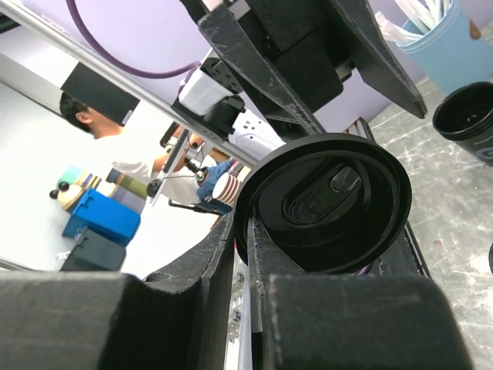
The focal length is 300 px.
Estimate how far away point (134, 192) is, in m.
2.802
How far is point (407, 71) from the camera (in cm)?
73.8
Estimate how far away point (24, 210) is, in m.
2.139
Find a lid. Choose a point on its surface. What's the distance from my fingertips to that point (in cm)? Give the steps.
Where the fingertips would meet: pixel (241, 221), depth ≈ 14.9 cm
Lid: pixel (329, 194), depth ≈ 15.9 cm
Ahead = object depth − fingertip depth = 15.9 − 14.9 = 1.0 cm
Right of the fingertips ≈ 4.6 cm
Down from the fingertips ≈ -1.3 cm
Distance = √(ahead² + right² + down²) = √(1.0² + 4.6² + (-1.3)²) = 4.9 cm
